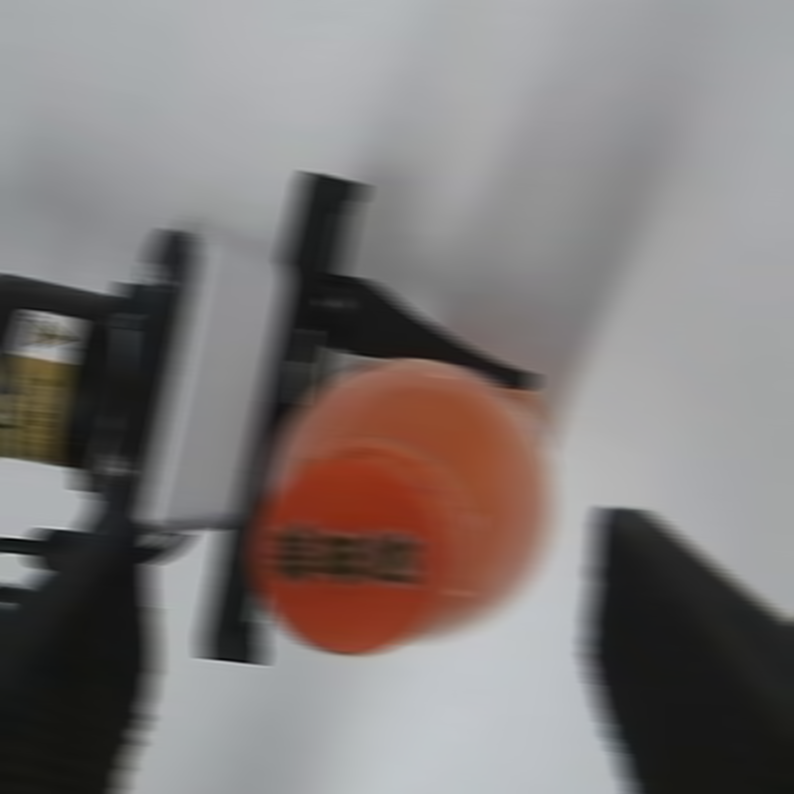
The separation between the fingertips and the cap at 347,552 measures 0.8 centimeters.
